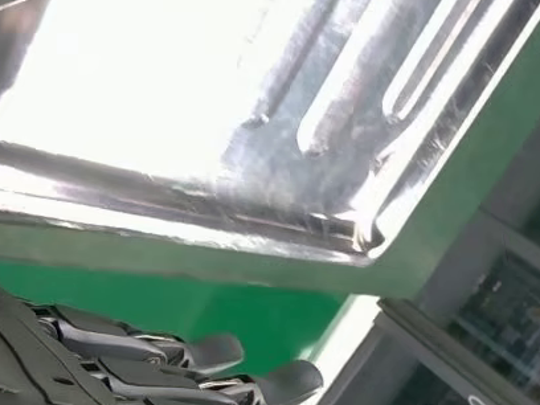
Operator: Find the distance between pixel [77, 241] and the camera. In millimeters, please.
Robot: 283
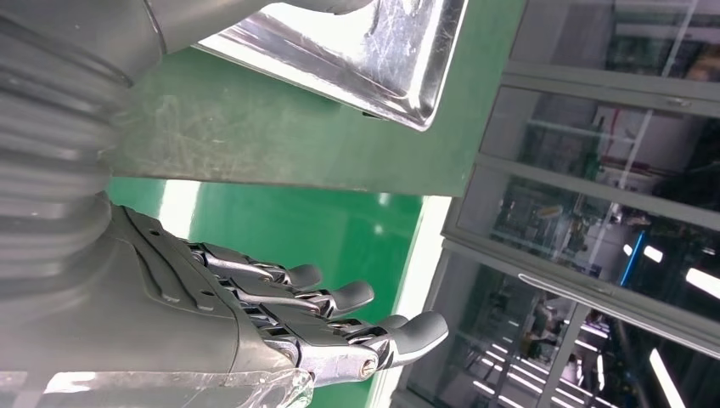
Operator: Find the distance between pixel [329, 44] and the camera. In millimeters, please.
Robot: 190
